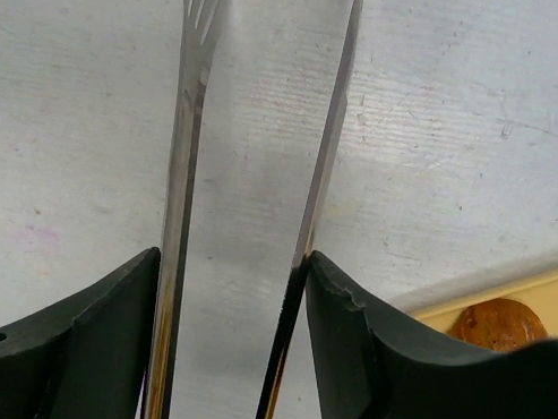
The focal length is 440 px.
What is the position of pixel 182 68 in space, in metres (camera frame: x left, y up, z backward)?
(0.047, 0.069, -0.215)

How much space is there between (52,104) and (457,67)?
0.199 meters

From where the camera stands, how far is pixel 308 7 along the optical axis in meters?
0.207

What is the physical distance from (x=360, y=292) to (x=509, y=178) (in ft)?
0.455

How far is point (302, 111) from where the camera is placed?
0.213 meters

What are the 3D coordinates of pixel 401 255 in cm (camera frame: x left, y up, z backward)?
(-5.9, -2.2, -21.7)

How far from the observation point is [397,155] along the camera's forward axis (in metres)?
0.212

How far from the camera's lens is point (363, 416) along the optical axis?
2.97 inches

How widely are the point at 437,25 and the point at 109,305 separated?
0.186 metres

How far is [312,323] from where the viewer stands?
0.137 meters

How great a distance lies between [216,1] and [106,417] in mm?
186

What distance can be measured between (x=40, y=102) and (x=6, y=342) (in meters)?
0.188

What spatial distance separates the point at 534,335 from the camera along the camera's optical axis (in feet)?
0.658

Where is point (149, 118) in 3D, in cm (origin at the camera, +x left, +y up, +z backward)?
(6.5, 4.6, -21.9)

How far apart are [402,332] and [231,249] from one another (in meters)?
0.148

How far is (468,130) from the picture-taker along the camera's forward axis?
208 mm

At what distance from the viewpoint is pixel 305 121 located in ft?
0.700

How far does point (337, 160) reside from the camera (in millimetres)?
214
